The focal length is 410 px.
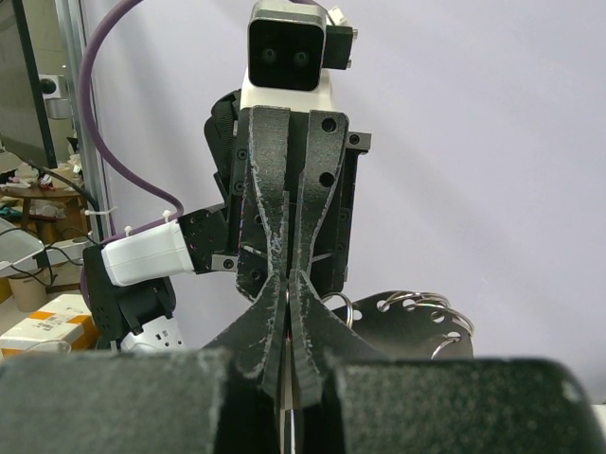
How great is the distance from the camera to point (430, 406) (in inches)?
1.21

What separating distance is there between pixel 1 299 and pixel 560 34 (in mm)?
3067

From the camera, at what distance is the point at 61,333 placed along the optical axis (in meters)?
1.17

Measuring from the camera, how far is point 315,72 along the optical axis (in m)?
0.24

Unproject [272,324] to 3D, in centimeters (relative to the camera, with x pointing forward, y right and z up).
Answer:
(9.4, -0.7, -2.3)

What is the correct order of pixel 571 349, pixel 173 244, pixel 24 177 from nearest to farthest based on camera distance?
pixel 173 244
pixel 571 349
pixel 24 177

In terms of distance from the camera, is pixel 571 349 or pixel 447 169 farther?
pixel 571 349

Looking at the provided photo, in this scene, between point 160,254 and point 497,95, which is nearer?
point 160,254

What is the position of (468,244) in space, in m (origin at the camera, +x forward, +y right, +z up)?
(0.746, 0.299, -0.032)

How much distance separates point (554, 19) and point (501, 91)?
4.80 inches

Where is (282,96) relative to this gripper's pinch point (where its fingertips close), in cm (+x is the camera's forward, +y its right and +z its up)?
(9.3, -0.7, 9.7)

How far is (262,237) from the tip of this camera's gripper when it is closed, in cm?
7.2

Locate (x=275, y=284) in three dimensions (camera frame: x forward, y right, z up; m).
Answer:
(0.128, -0.009, -0.018)

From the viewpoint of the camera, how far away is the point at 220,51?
64.1 centimetres

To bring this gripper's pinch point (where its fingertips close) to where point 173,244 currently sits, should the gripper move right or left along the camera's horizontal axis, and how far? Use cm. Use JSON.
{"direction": "left", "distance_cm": 11.9}

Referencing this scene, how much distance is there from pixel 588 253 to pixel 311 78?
2.426 ft

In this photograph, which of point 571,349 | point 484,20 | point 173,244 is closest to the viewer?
point 173,244

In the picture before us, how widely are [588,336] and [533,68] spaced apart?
0.53m

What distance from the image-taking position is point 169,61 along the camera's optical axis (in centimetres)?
64.8

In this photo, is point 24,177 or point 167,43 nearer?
point 167,43

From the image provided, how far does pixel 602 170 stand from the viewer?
2.301ft

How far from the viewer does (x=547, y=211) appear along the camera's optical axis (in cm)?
72.5

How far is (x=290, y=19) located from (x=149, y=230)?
0.27 meters

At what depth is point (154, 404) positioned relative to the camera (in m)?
0.03

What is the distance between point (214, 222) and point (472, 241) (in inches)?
21.67

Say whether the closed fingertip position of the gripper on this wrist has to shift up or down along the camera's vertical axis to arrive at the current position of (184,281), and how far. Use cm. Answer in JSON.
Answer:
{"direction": "down", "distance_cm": 9.0}

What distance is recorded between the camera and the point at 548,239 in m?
0.74
